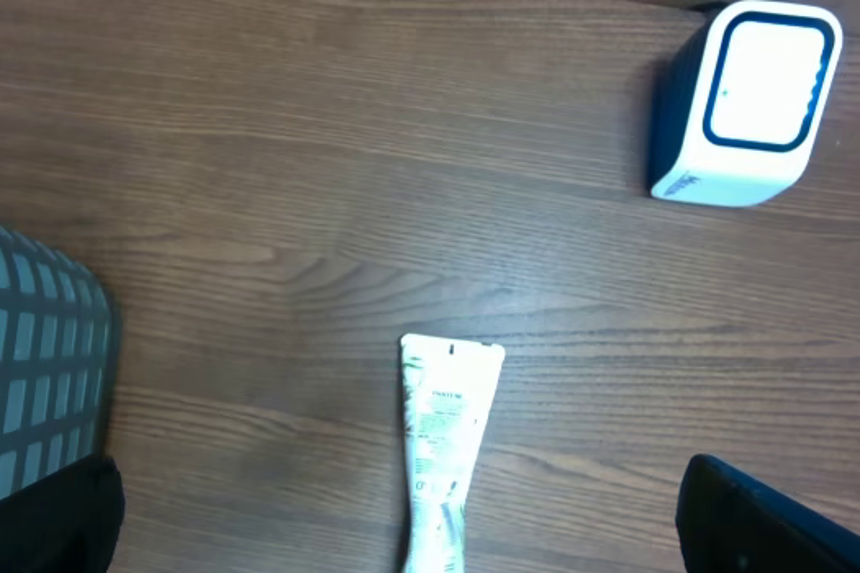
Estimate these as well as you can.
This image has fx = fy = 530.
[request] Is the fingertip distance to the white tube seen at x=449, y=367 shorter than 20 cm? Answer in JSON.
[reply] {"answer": false}
